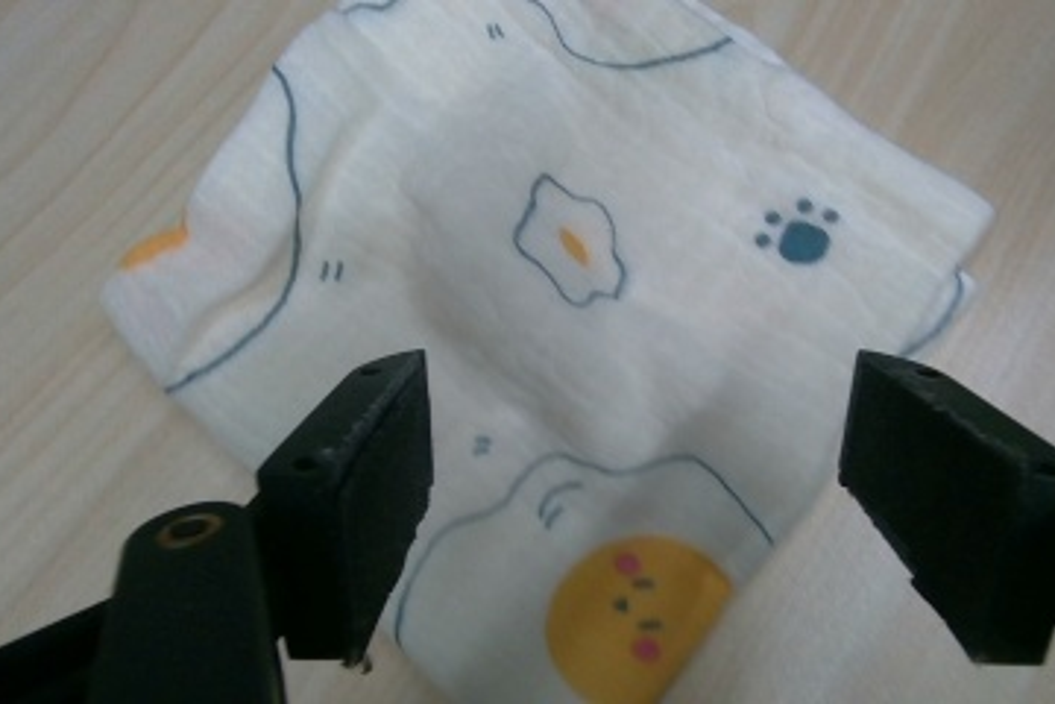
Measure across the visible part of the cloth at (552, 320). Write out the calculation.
Real size: about 16.6 cm
Opposite edges: (258, 91), (801, 515)
Size in the image = sqrt((801 - 258)^2 + (515 - 91)^2) = 689 px
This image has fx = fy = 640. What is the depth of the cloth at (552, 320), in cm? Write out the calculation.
Distance from the camera = focal length * real size / size in the image = 640 * 16.6 / 689 = 15.4 cm
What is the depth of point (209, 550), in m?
0.06
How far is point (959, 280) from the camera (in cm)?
14.6
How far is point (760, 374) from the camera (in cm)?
14.3
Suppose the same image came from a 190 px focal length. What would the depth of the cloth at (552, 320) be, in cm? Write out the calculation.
Distance from the camera = focal length * real size / size in the image = 190 * 16.6 / 689 = 4.6 cm
